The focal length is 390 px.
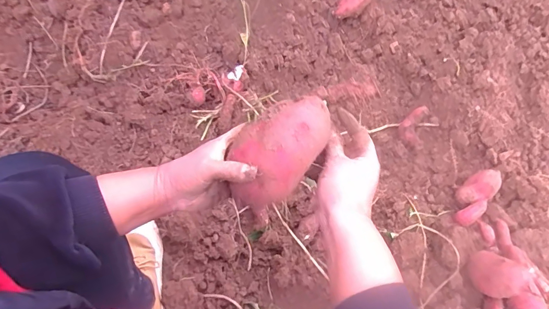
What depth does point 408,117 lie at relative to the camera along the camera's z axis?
0.983 meters

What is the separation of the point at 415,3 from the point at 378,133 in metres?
0.454

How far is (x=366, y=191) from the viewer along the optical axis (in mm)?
388

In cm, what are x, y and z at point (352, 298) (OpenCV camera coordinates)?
(6.9, 12.8, 34.4)

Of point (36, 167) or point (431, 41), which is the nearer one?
point (36, 167)

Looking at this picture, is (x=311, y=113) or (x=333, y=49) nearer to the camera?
(x=311, y=113)

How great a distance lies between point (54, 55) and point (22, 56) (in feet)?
0.312

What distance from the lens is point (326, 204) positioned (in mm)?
388

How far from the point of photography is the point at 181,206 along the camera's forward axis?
0.414 metres

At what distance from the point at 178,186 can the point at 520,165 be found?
840 millimetres

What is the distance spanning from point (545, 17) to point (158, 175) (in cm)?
121.4

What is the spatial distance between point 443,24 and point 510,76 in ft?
0.750

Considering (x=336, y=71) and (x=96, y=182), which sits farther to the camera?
(x=336, y=71)

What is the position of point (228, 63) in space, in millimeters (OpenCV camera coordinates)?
(-121, -239, 1012)

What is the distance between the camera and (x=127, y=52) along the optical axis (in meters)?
1.019

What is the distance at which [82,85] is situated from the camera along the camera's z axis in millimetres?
1029

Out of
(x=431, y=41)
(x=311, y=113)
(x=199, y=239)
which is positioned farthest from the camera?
(x=431, y=41)

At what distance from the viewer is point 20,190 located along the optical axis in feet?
1.229

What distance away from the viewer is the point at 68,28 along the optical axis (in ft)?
3.550

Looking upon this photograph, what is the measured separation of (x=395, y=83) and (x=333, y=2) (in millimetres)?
304

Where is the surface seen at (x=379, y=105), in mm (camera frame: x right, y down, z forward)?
(283, -133, 1038)

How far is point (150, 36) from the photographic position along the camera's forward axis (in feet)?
3.466

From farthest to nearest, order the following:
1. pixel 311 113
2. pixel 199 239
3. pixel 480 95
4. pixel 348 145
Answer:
pixel 480 95, pixel 199 239, pixel 348 145, pixel 311 113
